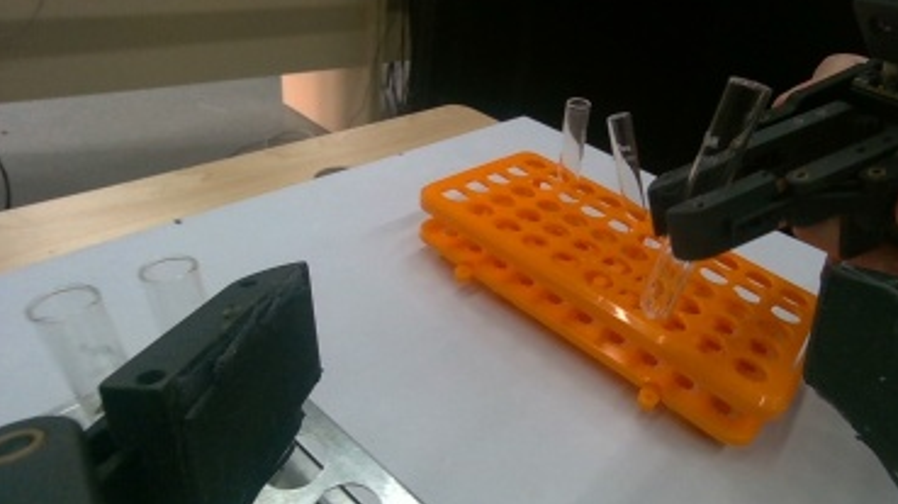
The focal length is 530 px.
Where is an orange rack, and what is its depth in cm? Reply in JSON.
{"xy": [539, 237], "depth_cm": 32.4}
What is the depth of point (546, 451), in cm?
25.9
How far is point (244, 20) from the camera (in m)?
1.428
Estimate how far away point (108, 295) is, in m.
0.288
